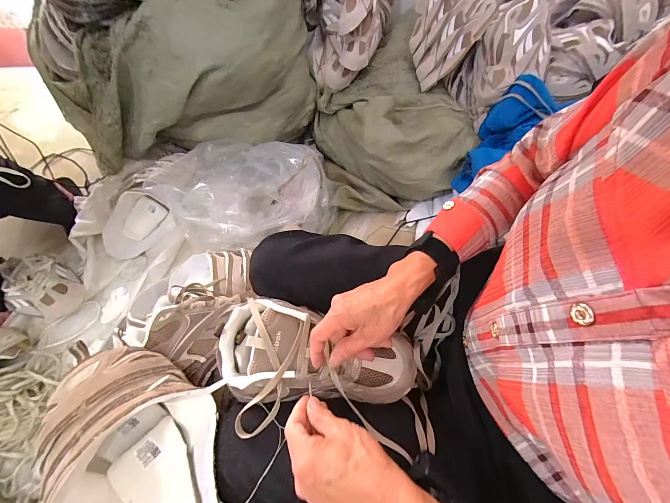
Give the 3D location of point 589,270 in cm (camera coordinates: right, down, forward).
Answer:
(14.8, 1.1, 17.1)

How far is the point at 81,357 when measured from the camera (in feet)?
1.197

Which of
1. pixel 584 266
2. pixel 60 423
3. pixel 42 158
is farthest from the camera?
pixel 42 158

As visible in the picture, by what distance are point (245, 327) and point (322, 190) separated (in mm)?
508

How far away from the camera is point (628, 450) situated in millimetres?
140

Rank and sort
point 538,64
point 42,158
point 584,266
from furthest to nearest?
1. point 42,158
2. point 538,64
3. point 584,266

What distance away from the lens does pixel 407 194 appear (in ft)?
2.748

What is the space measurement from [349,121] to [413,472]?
778 millimetres

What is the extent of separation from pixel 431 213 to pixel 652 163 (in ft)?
2.461

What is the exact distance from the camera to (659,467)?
12.9cm

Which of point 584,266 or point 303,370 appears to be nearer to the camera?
point 584,266

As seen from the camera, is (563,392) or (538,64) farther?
(538,64)

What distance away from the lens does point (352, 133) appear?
77.9 cm

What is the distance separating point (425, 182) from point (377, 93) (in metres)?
0.332

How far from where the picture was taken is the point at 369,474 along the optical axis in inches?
9.19

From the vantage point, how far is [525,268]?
0.681 ft

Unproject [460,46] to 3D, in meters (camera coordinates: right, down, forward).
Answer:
(0.325, -0.533, 0.764)

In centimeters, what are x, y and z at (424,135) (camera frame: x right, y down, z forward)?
(22.6, -29.4, 74.5)

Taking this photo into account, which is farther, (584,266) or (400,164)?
(400,164)

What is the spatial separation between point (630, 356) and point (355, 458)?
19.8cm

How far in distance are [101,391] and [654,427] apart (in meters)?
0.453

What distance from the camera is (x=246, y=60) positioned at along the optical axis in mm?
624

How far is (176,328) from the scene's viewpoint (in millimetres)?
418
